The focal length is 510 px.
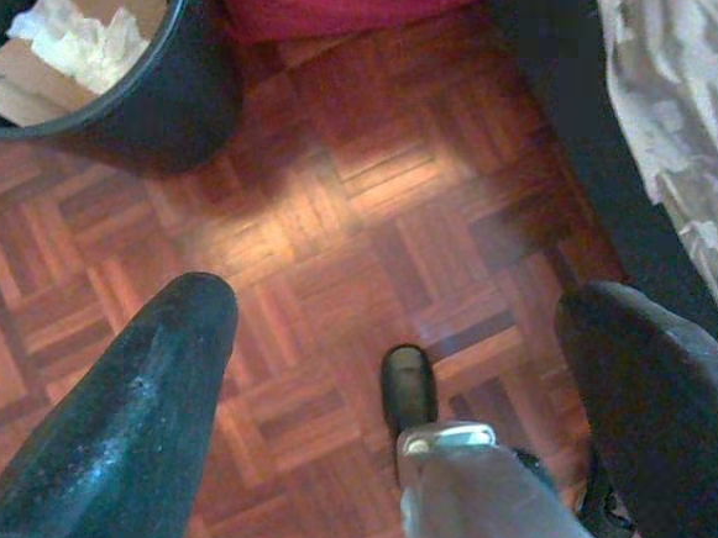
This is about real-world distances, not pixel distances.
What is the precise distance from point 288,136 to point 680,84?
0.464 m

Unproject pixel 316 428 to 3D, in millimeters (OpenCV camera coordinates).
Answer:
(-57, 216, 678)

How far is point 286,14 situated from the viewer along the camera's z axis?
0.636m

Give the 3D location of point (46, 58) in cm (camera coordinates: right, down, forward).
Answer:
(-35.8, -24.1, 57.7)

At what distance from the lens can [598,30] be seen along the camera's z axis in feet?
1.495

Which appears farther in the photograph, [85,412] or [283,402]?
[283,402]

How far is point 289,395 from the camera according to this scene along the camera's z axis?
68.2 cm

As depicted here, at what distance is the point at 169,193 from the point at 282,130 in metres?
0.180

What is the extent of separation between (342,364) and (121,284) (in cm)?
32.9

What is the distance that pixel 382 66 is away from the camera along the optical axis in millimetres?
692

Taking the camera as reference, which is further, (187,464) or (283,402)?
(283,402)

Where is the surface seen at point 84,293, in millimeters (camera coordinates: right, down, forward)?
(-386, 34, 708)

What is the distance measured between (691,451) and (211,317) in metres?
0.074

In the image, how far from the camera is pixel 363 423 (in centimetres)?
67.4

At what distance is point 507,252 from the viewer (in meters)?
0.674

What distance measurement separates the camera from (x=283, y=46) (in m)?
0.700

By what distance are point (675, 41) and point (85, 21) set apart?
60.6 cm

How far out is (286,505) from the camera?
67.6 cm

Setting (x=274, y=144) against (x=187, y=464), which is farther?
(x=274, y=144)

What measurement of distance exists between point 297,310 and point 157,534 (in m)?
0.627

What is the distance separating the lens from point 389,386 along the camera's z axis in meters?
0.655
